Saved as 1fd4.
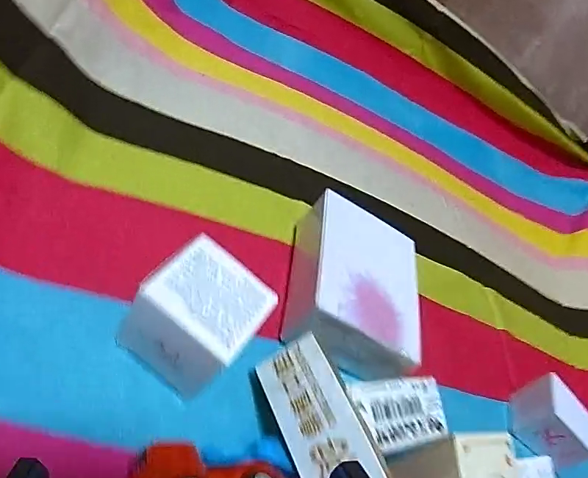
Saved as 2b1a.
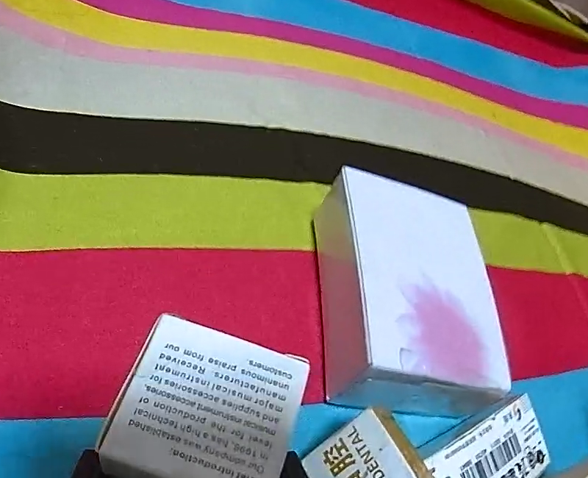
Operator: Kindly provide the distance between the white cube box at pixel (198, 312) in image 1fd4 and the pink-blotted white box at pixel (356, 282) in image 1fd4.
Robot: approximately 9.2 cm
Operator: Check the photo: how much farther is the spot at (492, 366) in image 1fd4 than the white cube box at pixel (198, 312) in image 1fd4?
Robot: approximately 16.3 cm
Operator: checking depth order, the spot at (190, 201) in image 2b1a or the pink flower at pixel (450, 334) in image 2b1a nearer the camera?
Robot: the pink flower at pixel (450, 334) in image 2b1a
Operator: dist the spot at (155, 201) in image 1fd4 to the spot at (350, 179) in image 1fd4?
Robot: approximately 17.6 cm
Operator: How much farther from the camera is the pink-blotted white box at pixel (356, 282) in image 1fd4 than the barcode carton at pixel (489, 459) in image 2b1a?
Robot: 8.3 cm
